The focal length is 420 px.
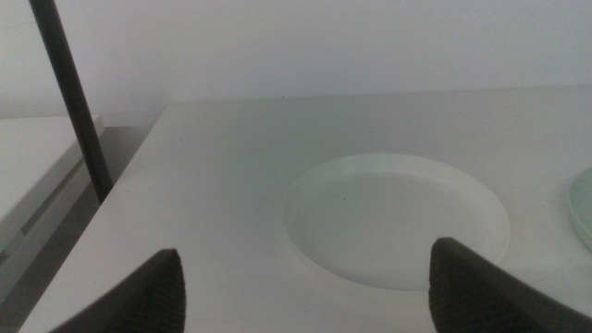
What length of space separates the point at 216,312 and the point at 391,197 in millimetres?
200

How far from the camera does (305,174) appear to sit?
1.403ft

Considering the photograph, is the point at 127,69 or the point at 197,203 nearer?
the point at 197,203

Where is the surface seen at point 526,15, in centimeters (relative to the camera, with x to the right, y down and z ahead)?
(31.0, -20.3, 56.5)

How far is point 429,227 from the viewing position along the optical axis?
0.366 m

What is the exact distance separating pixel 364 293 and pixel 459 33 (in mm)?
430

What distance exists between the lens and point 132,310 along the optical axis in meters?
0.087

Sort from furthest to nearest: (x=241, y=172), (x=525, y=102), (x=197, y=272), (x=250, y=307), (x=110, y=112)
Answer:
(x=110, y=112) → (x=525, y=102) → (x=241, y=172) → (x=197, y=272) → (x=250, y=307)

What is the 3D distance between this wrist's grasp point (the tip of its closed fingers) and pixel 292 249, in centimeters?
22.6

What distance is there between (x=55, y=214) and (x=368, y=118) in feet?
1.332

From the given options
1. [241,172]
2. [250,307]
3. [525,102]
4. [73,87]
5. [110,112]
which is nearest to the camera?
[250,307]

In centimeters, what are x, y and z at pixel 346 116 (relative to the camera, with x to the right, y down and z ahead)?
(7.1, -7.0, 58.5)

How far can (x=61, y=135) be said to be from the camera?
558mm

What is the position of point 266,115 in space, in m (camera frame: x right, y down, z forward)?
(-0.041, -0.074, 0.603)

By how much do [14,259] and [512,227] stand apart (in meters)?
0.471

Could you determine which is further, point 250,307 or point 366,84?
point 366,84

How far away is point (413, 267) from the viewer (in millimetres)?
325

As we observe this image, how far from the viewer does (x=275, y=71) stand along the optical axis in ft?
2.025

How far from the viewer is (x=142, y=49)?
23.75 inches

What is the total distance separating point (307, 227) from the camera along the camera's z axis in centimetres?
37.5

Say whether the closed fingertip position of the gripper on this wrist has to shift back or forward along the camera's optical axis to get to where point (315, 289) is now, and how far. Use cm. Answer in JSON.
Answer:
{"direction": "forward", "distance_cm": 19.0}

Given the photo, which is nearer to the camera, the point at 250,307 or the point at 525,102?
the point at 250,307

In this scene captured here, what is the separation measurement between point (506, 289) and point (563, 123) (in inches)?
21.33

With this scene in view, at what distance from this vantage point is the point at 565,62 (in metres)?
0.594

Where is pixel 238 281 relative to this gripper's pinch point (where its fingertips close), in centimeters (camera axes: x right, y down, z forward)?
(-4.8, 5.7, 20.1)

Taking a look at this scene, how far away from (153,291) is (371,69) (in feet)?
1.836

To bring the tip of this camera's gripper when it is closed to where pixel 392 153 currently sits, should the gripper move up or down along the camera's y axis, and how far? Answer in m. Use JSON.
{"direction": "up", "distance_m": 0.047}
